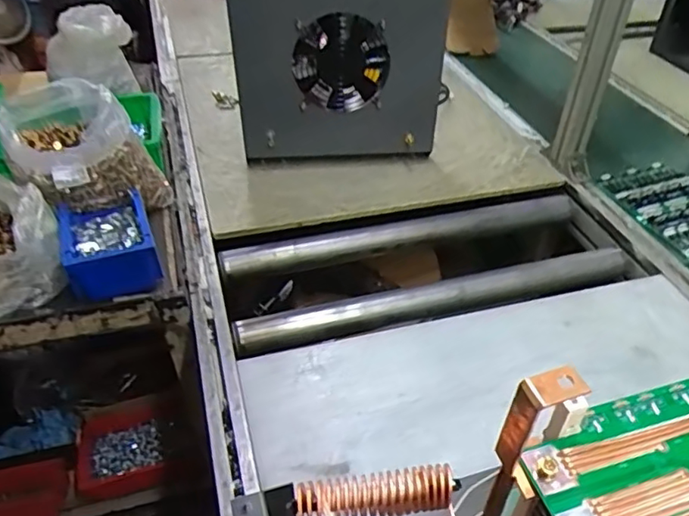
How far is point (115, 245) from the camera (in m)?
0.701
